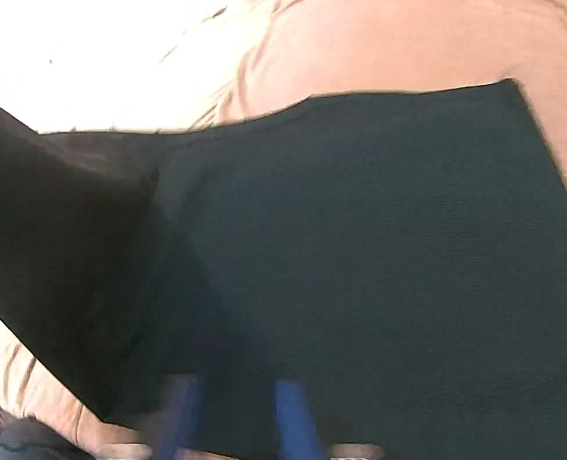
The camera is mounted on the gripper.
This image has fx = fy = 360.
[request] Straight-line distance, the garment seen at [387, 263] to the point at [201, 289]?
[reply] 4 inches
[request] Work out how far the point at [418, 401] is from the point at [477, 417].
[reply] 1 inch
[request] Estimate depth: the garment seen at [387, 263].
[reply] 7 inches
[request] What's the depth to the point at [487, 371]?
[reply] 5 inches
